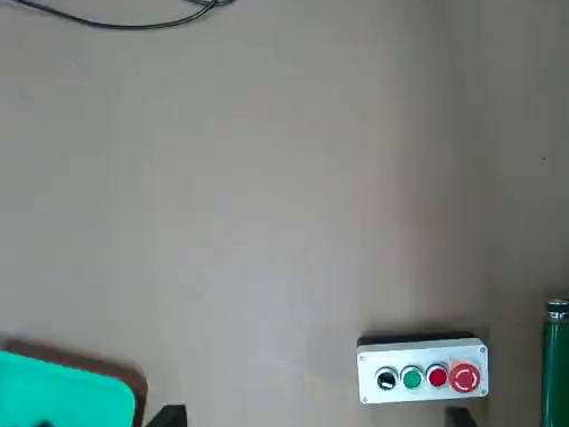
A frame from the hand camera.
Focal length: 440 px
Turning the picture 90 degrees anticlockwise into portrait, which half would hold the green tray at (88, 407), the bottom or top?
bottom
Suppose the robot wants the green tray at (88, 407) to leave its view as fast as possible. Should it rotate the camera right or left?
right
